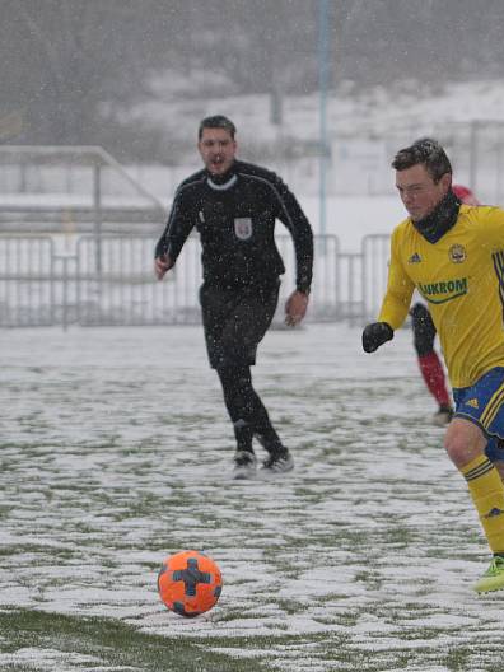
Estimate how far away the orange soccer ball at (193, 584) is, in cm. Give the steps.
Endpoints: (190, 550), (190, 618)
Real size ≈ 21.7 cm
Size in pixels = 618 - 550 = 68 px
Focal length ≈ 3790 px
Distance from the camera = focal length · real size / size in pixels = 3790 · 21.7 / 68 = 1209.5 cm
